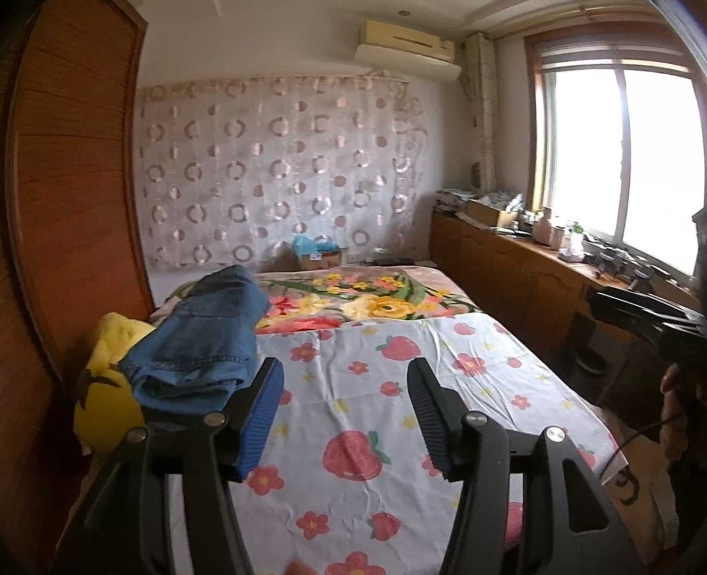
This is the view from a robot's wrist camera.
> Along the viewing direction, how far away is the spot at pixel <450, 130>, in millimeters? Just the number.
2082
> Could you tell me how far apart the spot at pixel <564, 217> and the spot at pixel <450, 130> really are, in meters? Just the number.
1.236
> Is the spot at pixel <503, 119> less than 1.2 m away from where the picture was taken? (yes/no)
No.
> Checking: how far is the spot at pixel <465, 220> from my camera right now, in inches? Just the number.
76.1
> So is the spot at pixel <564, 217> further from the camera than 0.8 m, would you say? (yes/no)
Yes.
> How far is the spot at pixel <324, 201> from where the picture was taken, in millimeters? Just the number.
2072
